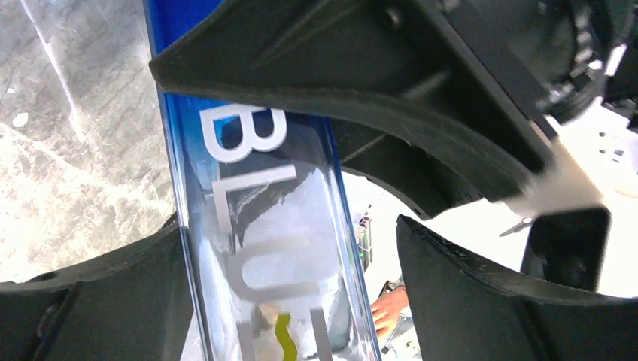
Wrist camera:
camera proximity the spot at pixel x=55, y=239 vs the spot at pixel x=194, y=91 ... the spot at pixel x=194, y=91
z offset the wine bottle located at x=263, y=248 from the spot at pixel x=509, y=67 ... 0.022 m
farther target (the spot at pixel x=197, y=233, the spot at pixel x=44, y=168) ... the spot at pixel x=44, y=168
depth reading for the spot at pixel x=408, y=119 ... 0.084 m
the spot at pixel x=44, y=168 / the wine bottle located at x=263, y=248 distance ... 0.167 m
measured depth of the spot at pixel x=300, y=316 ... 0.106 m
